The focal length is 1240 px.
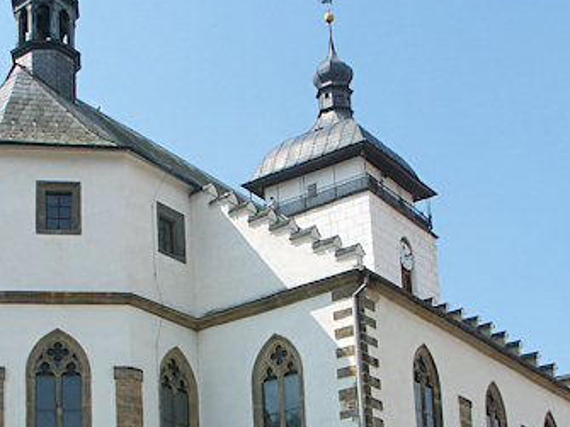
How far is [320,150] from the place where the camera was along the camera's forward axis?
158 ft

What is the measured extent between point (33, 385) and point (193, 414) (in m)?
4.01

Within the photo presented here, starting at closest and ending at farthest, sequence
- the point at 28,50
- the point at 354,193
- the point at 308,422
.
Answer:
the point at 308,422
the point at 28,50
the point at 354,193

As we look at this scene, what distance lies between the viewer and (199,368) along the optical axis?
29532 millimetres

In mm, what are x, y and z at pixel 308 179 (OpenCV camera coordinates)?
(925, -1322, 48477)

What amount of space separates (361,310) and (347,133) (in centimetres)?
2159

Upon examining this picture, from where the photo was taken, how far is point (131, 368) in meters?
27.5

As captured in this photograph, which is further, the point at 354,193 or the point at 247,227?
the point at 354,193

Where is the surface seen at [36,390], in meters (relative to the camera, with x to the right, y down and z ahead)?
(-5.44, 3.87, 26.98)

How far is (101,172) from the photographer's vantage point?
95.9 feet

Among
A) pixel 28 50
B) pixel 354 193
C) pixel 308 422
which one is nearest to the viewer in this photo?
pixel 308 422

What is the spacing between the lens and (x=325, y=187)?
47858mm

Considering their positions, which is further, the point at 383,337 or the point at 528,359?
the point at 528,359

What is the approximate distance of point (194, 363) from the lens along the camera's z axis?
96.7 ft

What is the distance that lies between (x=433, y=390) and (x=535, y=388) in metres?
7.93

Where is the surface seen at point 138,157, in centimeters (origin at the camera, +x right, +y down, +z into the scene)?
(-350, -134, 2969)

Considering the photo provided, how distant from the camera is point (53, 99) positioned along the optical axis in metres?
31.0

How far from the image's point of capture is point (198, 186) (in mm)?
31486

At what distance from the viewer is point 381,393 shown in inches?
1067

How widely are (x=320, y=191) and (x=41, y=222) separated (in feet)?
68.0

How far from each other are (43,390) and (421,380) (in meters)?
8.91

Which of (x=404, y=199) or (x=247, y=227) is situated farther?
(x=404, y=199)

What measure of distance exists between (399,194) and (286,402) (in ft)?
73.7
